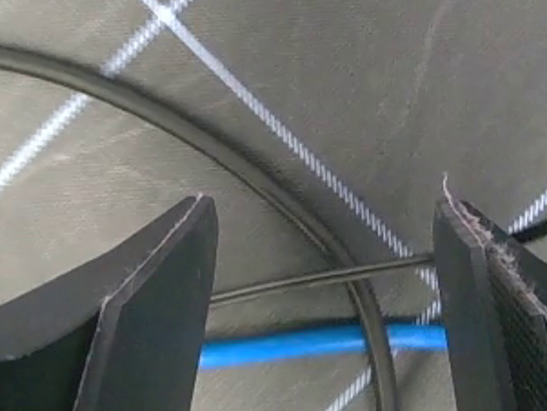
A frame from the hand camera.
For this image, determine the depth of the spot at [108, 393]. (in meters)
0.089
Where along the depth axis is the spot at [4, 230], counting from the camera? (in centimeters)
18.8
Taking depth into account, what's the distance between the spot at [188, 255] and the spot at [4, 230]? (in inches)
3.1
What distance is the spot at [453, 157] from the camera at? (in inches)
7.2
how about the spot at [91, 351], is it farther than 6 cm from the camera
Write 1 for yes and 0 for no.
1
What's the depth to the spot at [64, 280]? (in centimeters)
10.7
